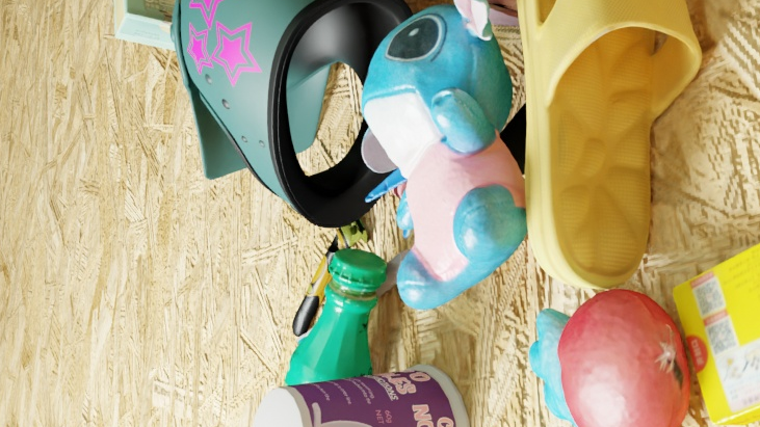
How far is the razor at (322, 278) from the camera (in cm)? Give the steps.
Edge pixels: (361, 221), (292, 330)
Real span across the line of sight ≈ 11.6 cm
Apparent span = √((361 − 292)² + (330 − 221)²) = 129 px
Focal length ≈ 950 px
Depth = focal length × real span ÷ apparent span = 950 × 11.6 ÷ 129 = 85.4 cm
